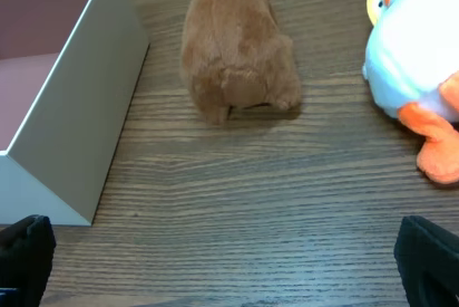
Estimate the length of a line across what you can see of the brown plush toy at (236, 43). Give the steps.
Actual size ≈ 6.9 cm
Edges: (181, 55), (281, 34)
Size in the image = √((281 - 181)² + (55 - 34)²) = 102 px
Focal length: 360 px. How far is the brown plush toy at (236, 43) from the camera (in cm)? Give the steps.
Depth = focal length · actual size / size in the image = 360 · 6.9 / 102 = 24.4 cm
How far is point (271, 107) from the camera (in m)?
0.281
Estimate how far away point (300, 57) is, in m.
0.310
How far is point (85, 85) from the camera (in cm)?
24.4
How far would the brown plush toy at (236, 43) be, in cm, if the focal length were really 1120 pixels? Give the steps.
Depth = focal length · actual size / size in the image = 1120 · 6.9 / 102 = 75.8 cm
